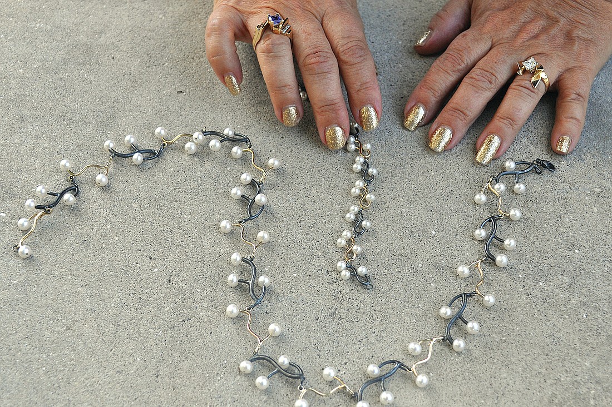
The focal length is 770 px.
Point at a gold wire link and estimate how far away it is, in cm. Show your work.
Location: (93, 166)
Opposite edges: (68, 173), (110, 164)
Size in the image = √((110 - 68)² + (173 - 164)²) = 43 px
Actual size ≈ 2.6 cm
Depth = focal length · actual size / size in the image = 770 · 2.6 / 43 = 46.6 cm
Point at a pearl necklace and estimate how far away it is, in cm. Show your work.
Location: (342, 242)
Opposite edges: (38, 187), (493, 297)
Size in the image = √((493 - 38)² + (297 - 187)²) = 468 px
Actual size ≈ 26.9 cm
Depth = focal length · actual size / size in the image = 770 · 26.9 / 468 = 44.3 cm
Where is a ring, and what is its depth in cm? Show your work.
Location: (275, 28)
Opposite edges: (253, 34), (287, 23)
Size in the image = √((287 - 253)² + (34 - 23)²) = 36 px
Actual size ≈ 2.2 cm
Depth = focal length · actual size / size in the image = 770 · 2.2 / 36 = 47.1 cm
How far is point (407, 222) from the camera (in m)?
0.452
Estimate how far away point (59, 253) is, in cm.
43.6
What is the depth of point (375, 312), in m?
0.420
